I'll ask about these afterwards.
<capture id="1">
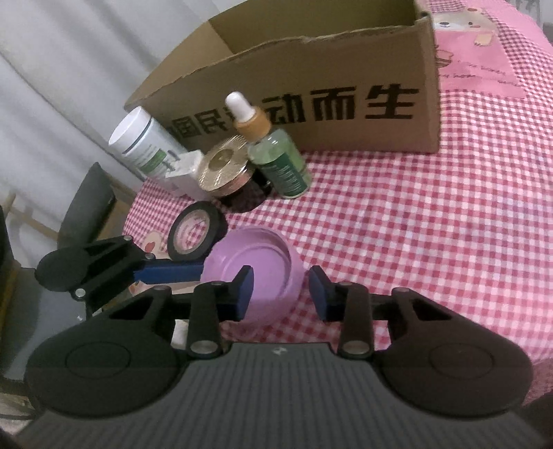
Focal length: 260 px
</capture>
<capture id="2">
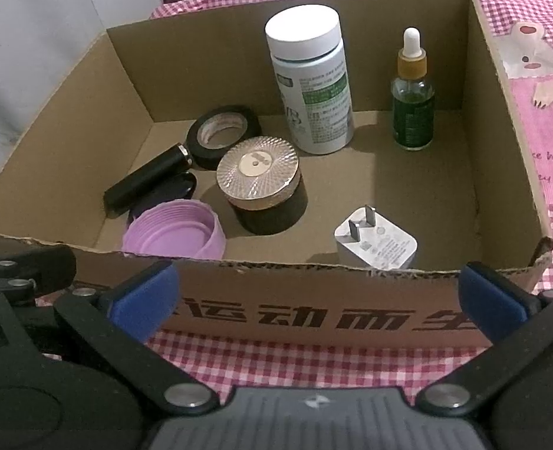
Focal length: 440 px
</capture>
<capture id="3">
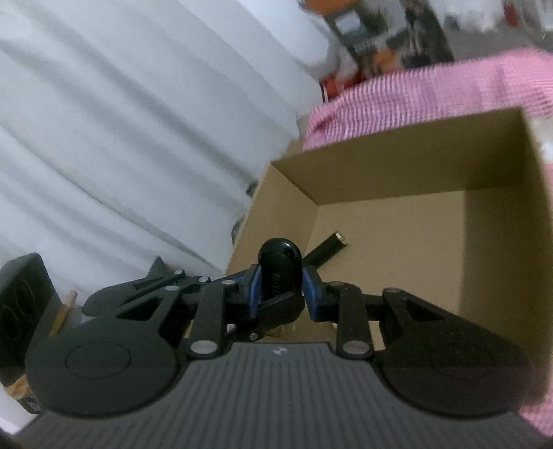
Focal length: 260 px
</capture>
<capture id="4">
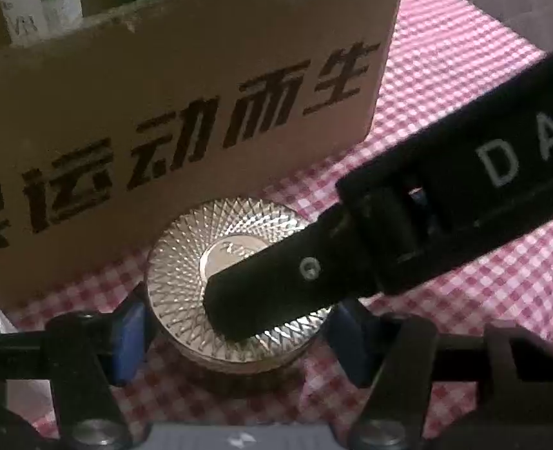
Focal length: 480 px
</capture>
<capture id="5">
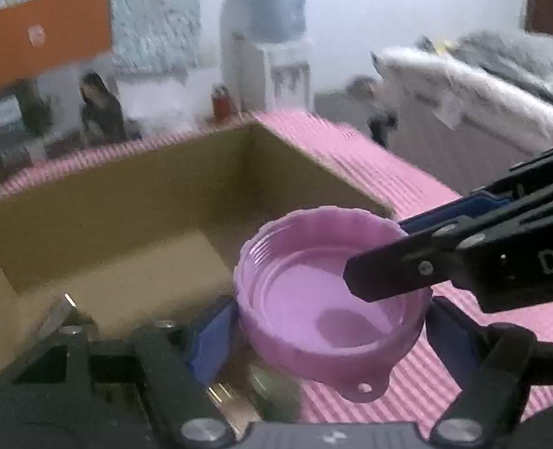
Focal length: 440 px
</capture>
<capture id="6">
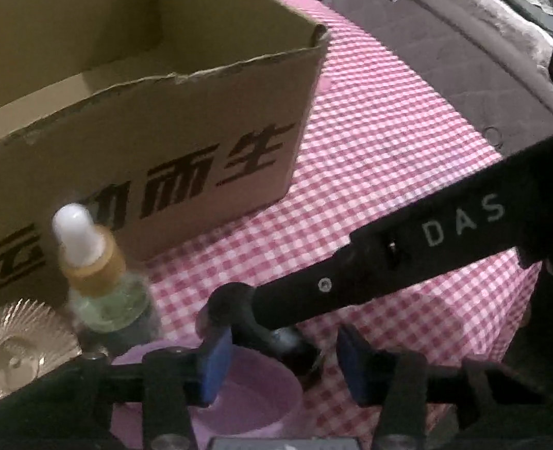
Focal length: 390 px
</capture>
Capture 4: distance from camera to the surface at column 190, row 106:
0.162 m.
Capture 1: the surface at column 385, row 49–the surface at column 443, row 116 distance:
0.121 m.
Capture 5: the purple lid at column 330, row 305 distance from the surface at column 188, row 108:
1.924 m.
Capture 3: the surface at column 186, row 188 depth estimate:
1.202 m.
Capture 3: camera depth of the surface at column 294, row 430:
0.034 m.
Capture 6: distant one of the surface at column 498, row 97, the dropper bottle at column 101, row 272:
The surface at column 498, row 97.
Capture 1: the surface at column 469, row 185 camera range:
0.170 m.
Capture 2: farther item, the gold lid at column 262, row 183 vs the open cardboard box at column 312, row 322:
The gold lid.
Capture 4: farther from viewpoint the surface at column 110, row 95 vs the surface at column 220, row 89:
The surface at column 220, row 89.
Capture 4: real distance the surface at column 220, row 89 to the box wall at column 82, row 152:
0.054 m.
